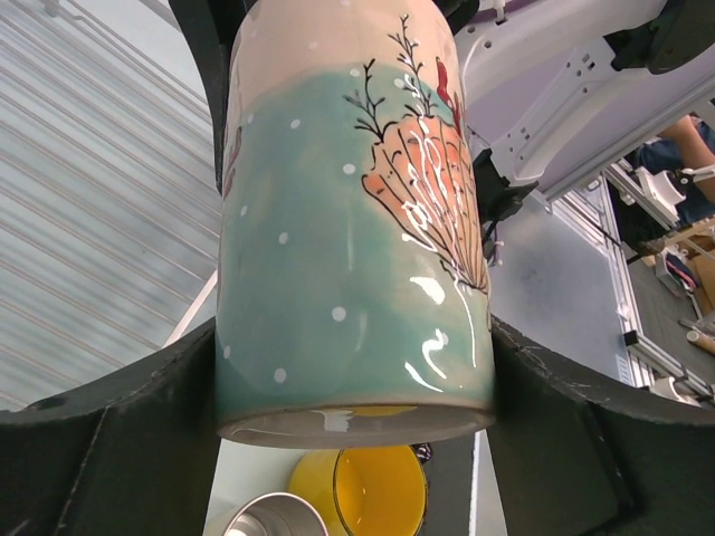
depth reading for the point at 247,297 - 111mm.
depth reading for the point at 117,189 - 409mm.
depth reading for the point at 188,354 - 111mm.
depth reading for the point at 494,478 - 504mm.
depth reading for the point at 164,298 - 387mm.
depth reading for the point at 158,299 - 384mm.
